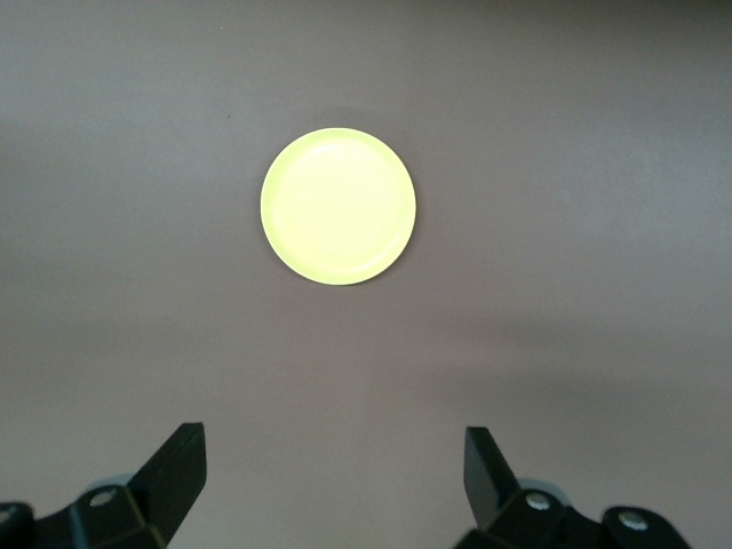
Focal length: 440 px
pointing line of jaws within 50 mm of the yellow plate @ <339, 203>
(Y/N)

N

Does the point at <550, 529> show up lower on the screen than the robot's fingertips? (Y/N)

Y

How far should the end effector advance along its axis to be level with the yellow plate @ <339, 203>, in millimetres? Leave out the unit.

385

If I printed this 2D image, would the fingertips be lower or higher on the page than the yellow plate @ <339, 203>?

lower

